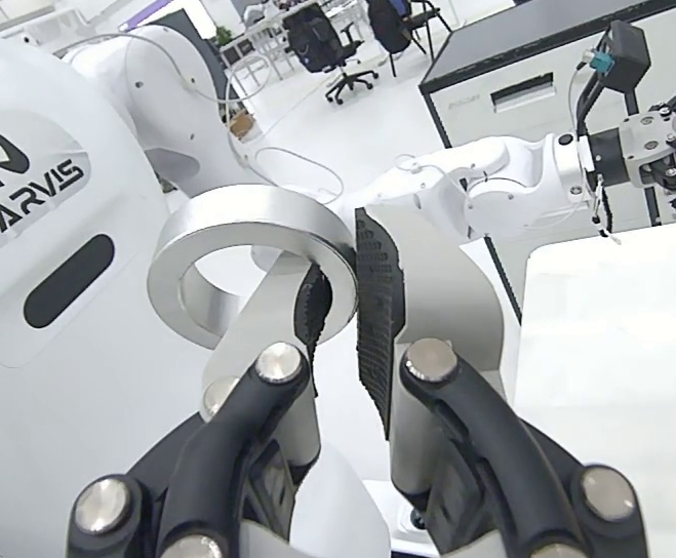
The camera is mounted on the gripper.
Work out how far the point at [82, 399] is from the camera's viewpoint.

0.303m.

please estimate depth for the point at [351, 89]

4.472m.

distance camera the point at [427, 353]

0.088m.

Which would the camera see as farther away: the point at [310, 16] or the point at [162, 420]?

The point at [310, 16].

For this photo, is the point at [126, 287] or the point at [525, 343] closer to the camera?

The point at [126, 287].

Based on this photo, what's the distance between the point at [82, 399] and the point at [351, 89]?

4.560m.

